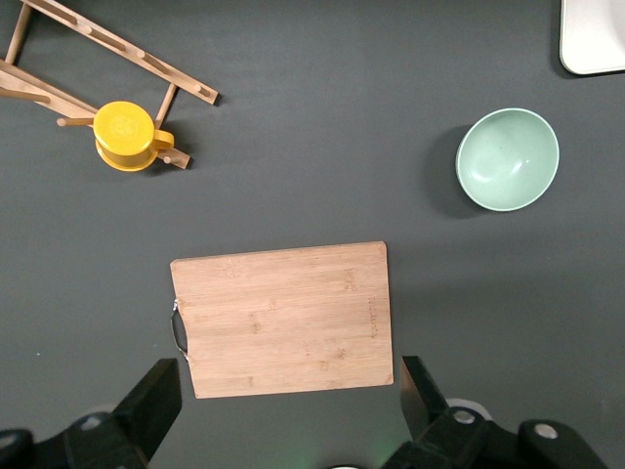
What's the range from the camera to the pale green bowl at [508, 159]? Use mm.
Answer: about 543 mm
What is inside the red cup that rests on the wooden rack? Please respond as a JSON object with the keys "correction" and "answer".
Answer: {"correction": "The cup on the wooden rack is yellow, not red.", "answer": "The cup is upside down, so its inside cannot be seen."}
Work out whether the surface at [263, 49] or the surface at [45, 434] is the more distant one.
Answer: the surface at [45, 434]
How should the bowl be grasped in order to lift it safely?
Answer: Gently, by its rim.
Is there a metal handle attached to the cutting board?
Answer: Yes, on its left side.
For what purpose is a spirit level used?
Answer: A spirit level is used to check whether a surface is perfectly horizontal or vertical.
